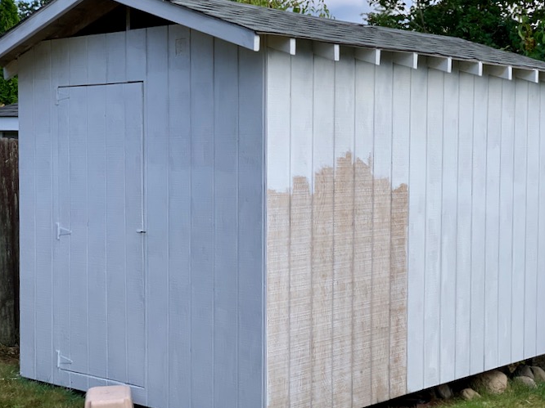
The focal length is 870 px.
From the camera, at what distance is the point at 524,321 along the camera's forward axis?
7331 mm

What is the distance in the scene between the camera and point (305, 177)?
17.6 ft

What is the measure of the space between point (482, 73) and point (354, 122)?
154 centimetres

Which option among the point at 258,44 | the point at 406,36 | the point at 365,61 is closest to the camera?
the point at 258,44

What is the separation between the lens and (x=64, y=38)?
6430 mm

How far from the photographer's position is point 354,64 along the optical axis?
5.69 m

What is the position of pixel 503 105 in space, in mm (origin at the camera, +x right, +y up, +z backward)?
(1867, 793, -7006)

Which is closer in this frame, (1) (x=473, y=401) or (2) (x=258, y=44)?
(2) (x=258, y=44)

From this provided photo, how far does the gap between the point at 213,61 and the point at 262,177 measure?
33.6 inches

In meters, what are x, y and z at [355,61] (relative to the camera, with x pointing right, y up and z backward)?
(0.54, 0.93, -5.70)

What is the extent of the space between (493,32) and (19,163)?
7.30 m

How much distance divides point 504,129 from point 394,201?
1.54m

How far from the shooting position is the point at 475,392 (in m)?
6.81

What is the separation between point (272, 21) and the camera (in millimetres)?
5538

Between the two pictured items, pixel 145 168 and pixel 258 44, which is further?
pixel 145 168

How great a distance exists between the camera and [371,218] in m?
5.85

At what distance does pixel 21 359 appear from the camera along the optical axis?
6.85 meters

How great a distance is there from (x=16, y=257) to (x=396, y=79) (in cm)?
395

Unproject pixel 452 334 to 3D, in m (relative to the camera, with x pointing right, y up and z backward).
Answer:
(1.37, -0.99, -6.59)

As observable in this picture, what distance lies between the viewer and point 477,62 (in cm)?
644

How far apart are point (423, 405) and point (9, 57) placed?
4.14 meters

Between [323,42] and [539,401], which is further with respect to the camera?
[539,401]

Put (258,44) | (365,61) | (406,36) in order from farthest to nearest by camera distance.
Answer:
(406,36), (365,61), (258,44)
